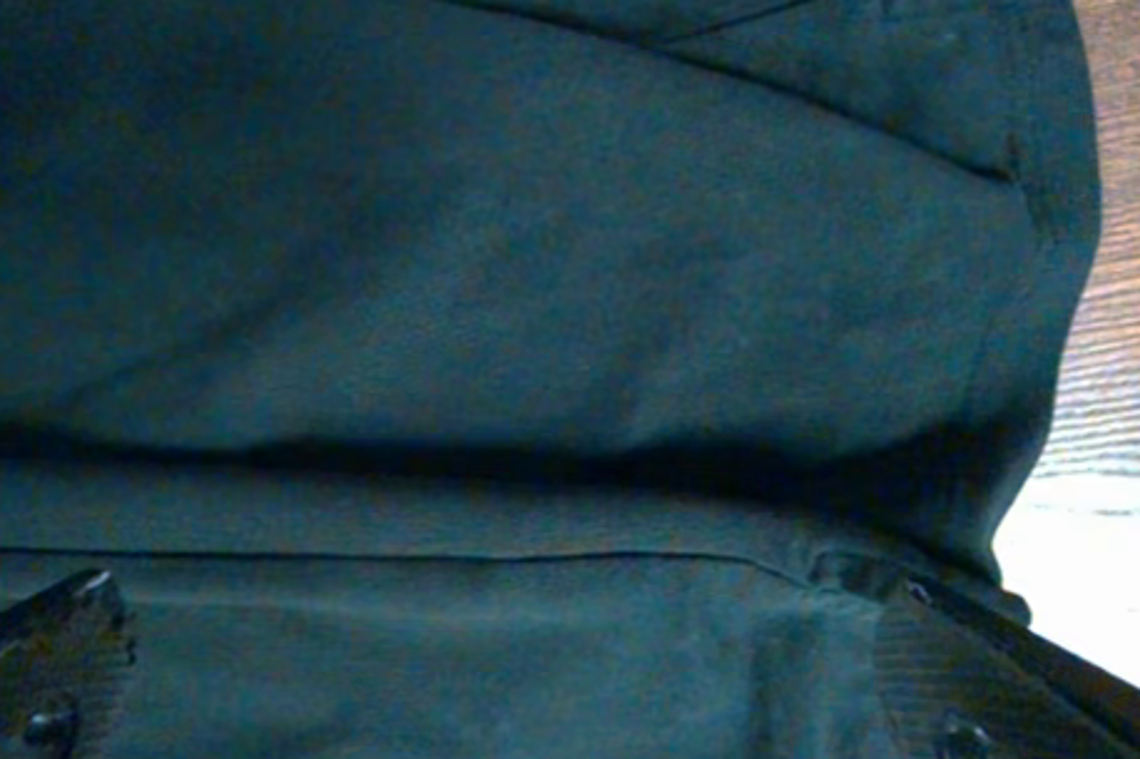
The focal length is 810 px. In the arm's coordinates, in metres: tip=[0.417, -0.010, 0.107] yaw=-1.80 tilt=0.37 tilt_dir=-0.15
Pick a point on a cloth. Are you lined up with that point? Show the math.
Cloth: at (451, 294)
Where the gripper would land: (519, 428)
Gap right in the image ≈ -0.017 m
Gap up in the image ≈ 0.034 m
Image right, in the arm's axes = (cos(yaw), sin(yaw)) = (cos(-1.80), sin(-1.80)) = (-0.227, -0.974)
Image up, in the arm's axes = (-sin(yaw), cos(yaw)) = (0.974, -0.227)
Move = gap right × image right + gap up × image up = -0.017 × (-0.227, -0.974) + 0.034 × (0.974, -0.227) = (0.037, 0.009) m
New position = tip + move = (0.417, -0.010) + (0.037, 0.009) = (0.454, -0.001) m
Length of the move = √(0.037² + 0.009²) = 0.038 m
Lined up (within 0.02 m)? 0.038 ≥ 0.02, so no
